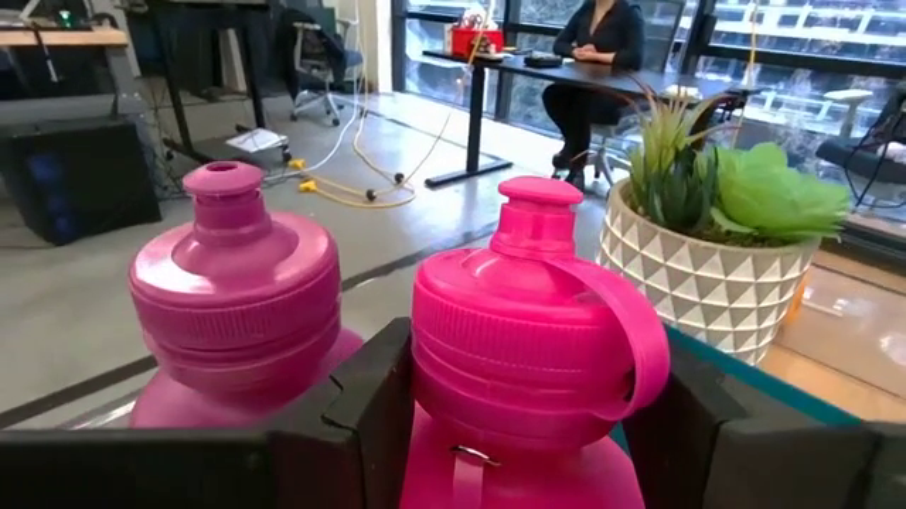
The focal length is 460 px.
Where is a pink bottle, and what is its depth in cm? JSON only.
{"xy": [527, 355], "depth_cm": 7.6}
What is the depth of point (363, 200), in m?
2.689
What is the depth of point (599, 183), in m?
3.118
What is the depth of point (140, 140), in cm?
226.4
